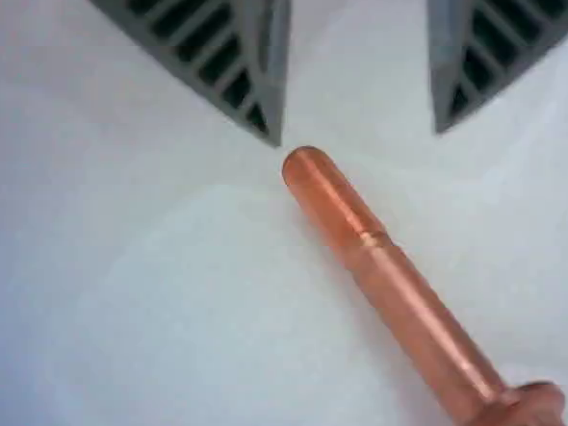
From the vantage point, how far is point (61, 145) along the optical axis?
0.18 metres

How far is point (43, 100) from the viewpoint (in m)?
0.18

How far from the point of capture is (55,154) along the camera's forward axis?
184mm

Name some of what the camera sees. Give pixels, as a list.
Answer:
- copper bolt (389,274)

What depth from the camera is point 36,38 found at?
0.550ft

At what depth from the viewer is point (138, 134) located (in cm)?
18.1

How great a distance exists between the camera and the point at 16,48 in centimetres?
16.9
